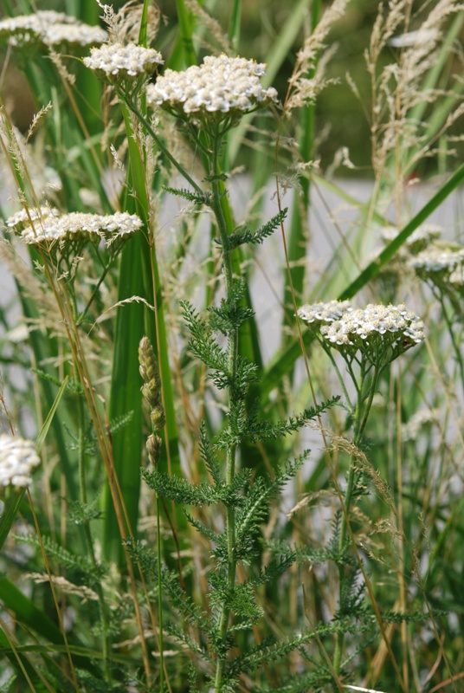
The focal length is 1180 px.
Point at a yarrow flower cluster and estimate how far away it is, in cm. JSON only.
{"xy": [75, 226], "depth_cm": 67.2}
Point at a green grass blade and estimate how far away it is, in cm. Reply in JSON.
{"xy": [128, 363], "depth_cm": 77.8}
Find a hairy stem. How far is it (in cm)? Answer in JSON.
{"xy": [88, 537], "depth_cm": 70.3}
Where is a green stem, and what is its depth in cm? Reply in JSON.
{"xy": [351, 484], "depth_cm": 68.1}
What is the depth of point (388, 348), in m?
0.673
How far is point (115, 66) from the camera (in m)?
0.616
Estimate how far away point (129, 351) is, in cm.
77.6
